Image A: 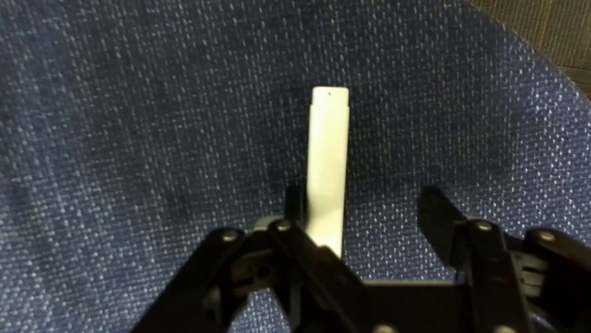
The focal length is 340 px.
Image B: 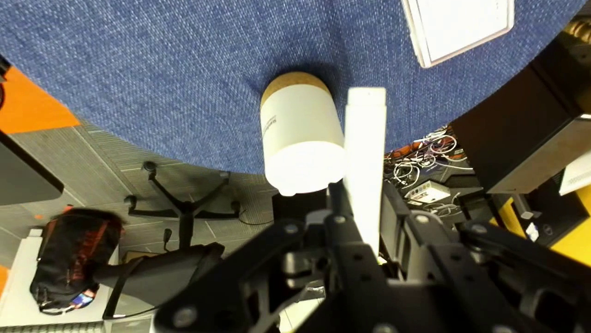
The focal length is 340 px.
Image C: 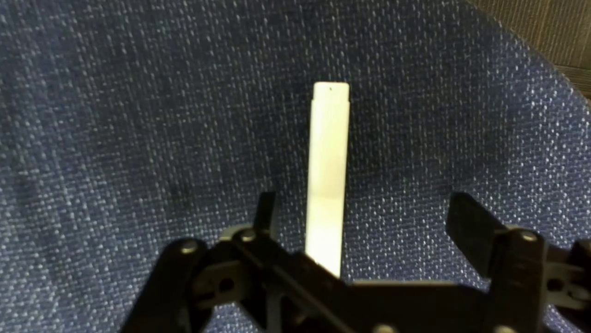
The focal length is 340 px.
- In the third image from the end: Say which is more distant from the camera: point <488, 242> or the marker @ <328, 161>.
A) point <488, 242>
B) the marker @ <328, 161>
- B
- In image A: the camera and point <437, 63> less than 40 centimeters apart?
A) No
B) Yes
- B
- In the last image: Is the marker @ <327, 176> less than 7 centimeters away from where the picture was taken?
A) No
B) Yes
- A
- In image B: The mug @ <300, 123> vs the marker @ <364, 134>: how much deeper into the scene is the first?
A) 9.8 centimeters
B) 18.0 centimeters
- B
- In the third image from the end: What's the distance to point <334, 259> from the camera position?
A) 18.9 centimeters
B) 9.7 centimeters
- B
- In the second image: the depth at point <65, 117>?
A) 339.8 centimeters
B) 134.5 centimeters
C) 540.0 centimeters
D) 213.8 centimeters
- B
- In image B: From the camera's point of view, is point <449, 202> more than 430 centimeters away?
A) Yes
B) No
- B
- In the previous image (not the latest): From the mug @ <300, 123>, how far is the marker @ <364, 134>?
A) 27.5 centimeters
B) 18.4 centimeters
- B
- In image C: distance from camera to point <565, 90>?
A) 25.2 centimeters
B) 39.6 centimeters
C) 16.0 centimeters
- C
